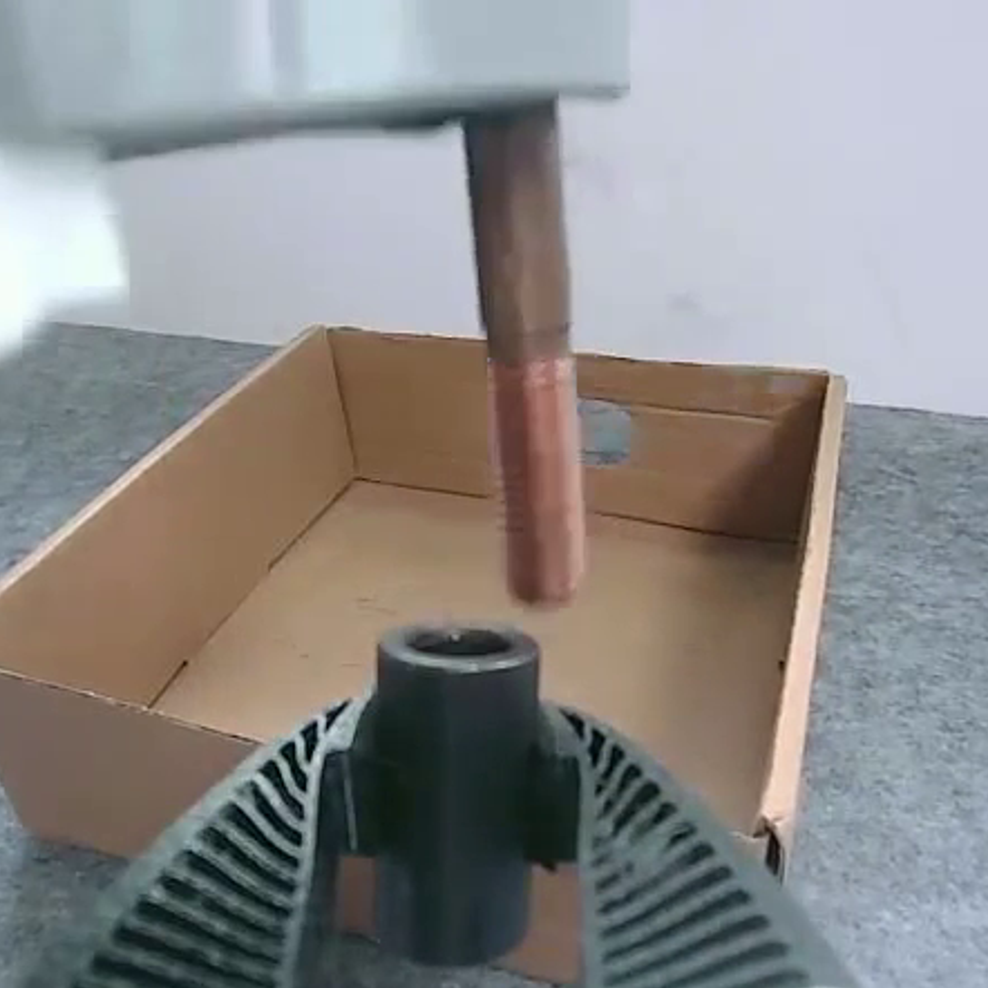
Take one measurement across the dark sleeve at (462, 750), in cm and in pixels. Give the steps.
Real size: about 3.9 cm
Edge pixels: (462, 627), (462, 964)
Size in pixels = 964 - 627 = 337 px
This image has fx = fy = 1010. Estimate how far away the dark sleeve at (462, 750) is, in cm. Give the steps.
Depth = focal length * real size / size in pixels = 1010 * 3.9 / 337 = 11.7 cm
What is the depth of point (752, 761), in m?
0.27
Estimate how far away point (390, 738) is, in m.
0.11
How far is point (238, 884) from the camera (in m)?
0.09
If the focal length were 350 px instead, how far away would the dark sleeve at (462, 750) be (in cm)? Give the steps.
Depth = focal length * real size / size in pixels = 350 * 3.9 / 337 = 4.1 cm
